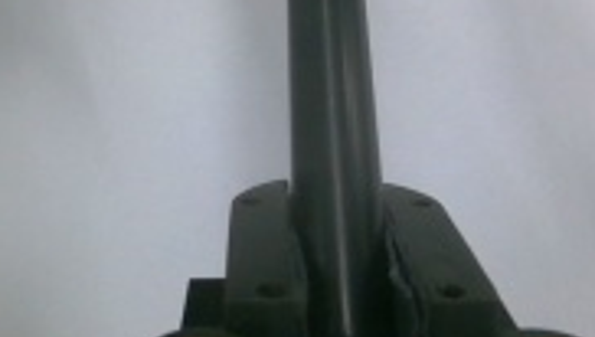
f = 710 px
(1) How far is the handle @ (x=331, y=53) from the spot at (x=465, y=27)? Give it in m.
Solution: 0.108
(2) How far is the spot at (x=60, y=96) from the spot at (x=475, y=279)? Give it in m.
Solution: 0.177
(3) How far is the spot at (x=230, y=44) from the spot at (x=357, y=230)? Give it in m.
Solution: 0.140
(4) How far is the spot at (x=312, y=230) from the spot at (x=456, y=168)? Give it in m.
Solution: 0.106
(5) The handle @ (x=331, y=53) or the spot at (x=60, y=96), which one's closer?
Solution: handle @ (x=331, y=53)
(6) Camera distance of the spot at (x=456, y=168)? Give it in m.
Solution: 0.193
